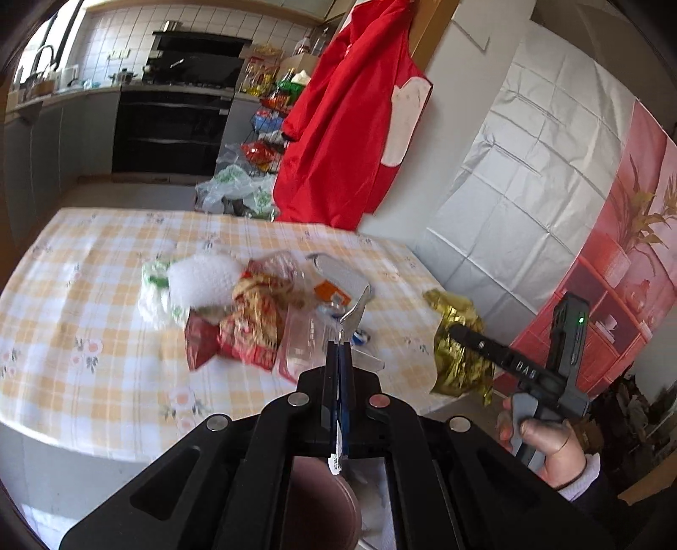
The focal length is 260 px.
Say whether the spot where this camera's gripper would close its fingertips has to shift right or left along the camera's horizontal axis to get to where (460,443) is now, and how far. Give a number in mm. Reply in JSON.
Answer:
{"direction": "right", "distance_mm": 36}

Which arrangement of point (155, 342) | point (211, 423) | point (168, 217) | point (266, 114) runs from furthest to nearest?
point (266, 114), point (168, 217), point (155, 342), point (211, 423)

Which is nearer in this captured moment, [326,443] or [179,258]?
[326,443]

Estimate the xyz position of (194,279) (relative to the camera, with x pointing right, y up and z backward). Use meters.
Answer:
(-0.195, 0.003, -0.320)

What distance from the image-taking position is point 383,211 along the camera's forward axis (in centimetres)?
85.4

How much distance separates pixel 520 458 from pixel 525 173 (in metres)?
0.907

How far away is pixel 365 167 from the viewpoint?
682 mm

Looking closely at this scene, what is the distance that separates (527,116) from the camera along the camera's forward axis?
60.1 cm

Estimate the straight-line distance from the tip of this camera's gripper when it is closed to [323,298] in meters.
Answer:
0.409

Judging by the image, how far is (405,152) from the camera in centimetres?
65.0

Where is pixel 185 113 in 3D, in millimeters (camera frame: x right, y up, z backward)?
(-1082, 1200, -1340)

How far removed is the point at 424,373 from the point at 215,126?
199.3 cm

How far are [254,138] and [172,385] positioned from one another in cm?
164.7

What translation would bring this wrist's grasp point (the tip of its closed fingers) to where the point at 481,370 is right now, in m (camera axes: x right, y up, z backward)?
(0.153, -0.060, -0.102)

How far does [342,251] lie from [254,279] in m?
0.434

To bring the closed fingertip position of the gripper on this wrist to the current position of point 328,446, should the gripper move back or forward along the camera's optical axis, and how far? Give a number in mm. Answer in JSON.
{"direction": "back", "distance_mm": 62}

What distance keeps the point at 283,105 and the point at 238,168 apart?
424 millimetres

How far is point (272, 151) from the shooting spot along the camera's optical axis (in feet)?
4.491

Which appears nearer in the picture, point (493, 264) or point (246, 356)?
point (246, 356)

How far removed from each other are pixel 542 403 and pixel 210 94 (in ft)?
7.027

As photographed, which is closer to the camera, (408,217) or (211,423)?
(211,423)

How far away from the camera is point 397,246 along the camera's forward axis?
0.938 m

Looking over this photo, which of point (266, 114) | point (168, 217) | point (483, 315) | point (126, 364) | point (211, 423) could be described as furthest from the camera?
point (266, 114)

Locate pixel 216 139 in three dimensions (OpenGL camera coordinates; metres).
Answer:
(-0.899, 1.063, -1.593)

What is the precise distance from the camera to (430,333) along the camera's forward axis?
60.1cm

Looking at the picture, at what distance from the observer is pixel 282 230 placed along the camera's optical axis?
0.715m

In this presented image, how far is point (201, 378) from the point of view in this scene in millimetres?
316
